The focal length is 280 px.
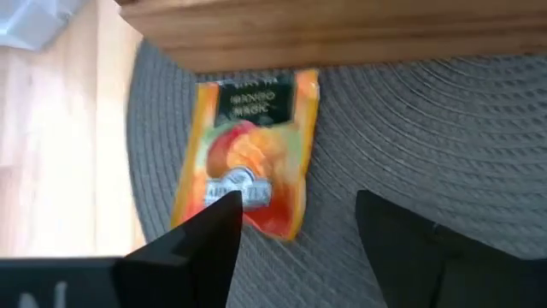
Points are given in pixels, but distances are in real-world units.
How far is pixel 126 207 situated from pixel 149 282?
12.5 cm

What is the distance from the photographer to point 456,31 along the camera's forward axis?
3.79 inches

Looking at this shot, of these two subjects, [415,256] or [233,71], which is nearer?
[415,256]

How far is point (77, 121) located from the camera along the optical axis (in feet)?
0.584

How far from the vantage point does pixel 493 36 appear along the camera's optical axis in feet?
0.314

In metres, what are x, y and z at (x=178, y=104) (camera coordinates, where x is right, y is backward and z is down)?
(-0.053, -0.151, -0.028)

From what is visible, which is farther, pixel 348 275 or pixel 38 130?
pixel 38 130

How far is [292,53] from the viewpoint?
122 millimetres

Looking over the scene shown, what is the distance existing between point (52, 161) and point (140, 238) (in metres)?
0.091

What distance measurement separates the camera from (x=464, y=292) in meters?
0.054

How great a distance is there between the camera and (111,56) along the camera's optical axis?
180mm

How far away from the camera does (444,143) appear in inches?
4.15

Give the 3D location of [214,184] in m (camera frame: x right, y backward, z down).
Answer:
(-0.027, -0.123, 0.012)

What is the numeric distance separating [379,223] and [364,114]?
0.050m

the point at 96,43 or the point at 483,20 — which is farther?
the point at 96,43

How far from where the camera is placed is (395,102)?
0.114 meters

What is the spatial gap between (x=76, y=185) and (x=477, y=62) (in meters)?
0.215
